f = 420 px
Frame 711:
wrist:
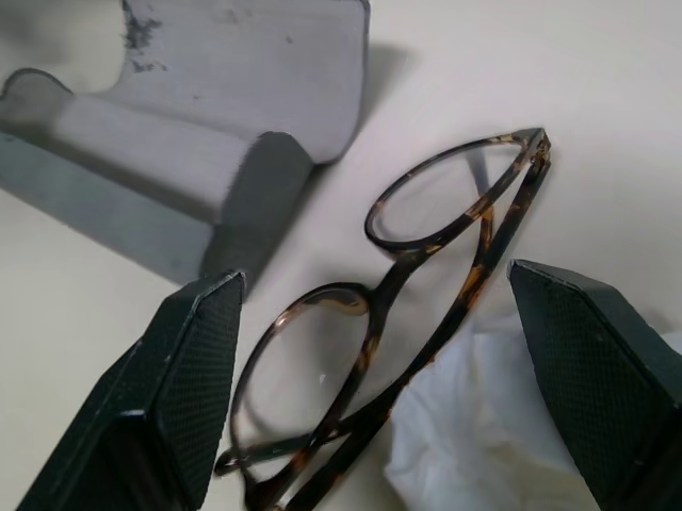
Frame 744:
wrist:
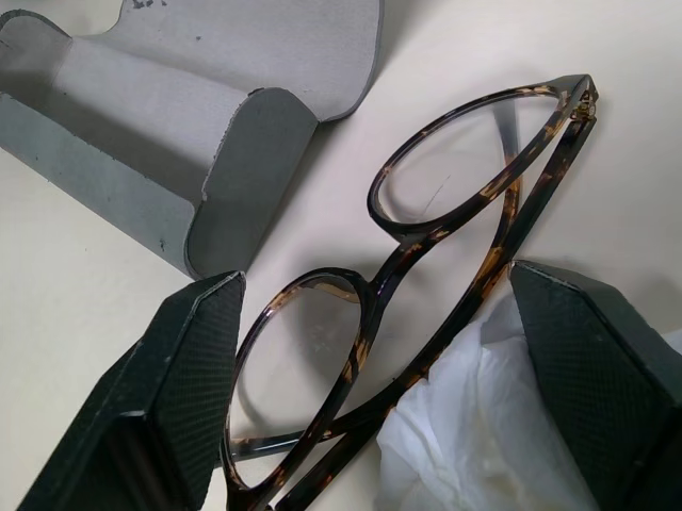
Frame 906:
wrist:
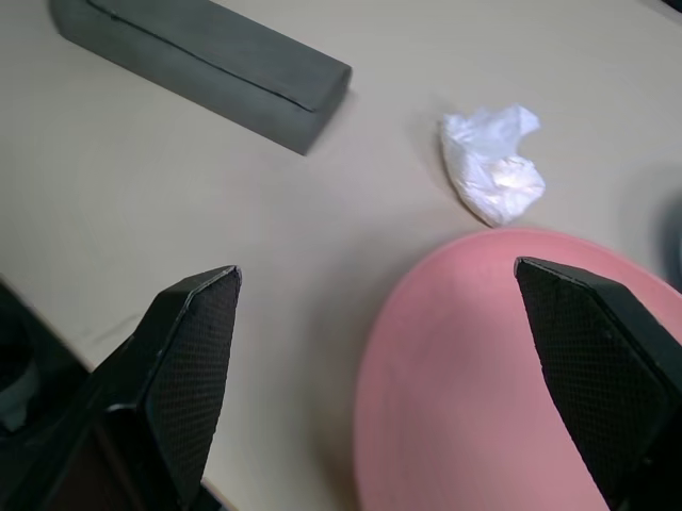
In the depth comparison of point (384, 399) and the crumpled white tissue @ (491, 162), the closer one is point (384, 399).
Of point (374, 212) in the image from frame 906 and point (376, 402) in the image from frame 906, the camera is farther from point (374, 212) in the image from frame 906.
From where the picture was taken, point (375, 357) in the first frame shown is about 5 inches away.
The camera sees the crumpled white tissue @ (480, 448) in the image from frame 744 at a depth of 3 inches.
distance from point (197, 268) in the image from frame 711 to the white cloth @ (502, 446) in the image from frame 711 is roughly 3 inches
